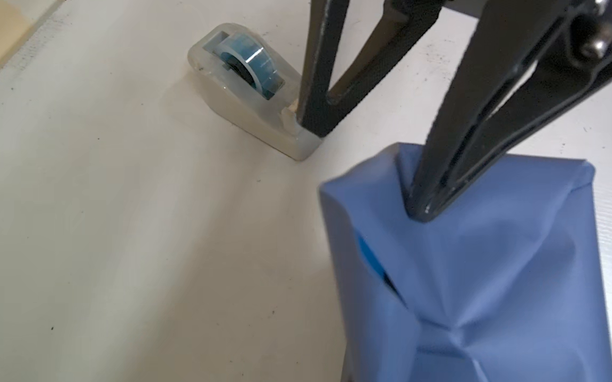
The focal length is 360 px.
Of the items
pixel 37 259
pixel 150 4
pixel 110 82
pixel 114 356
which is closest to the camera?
pixel 114 356

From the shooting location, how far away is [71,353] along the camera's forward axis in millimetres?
269

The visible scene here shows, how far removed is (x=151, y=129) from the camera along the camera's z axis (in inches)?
13.49

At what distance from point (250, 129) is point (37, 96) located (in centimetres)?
20.8

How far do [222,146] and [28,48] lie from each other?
0.243 meters

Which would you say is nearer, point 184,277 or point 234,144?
point 184,277

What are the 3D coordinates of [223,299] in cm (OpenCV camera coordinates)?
(-5.3, 6.9, 26.4)

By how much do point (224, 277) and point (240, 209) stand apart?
49 millimetres

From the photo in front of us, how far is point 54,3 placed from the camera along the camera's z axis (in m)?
0.464

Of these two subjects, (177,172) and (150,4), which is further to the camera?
(150,4)

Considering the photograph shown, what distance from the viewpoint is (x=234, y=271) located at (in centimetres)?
27.1

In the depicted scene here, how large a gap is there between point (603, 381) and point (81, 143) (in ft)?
1.258

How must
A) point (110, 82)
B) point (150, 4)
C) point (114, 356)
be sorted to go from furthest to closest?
point (150, 4), point (110, 82), point (114, 356)

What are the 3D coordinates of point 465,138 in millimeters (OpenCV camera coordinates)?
(45, -14, 94)

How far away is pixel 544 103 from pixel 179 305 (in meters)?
0.251

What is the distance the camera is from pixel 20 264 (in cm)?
30.6

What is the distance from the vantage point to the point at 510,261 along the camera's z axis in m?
0.094

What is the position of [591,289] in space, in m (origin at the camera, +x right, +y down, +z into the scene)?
(0.086, 0.028, 0.094)

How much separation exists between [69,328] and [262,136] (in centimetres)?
17.6

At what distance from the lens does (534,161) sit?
10.7cm

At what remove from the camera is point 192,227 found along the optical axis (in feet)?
0.960

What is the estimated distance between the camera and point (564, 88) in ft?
0.328
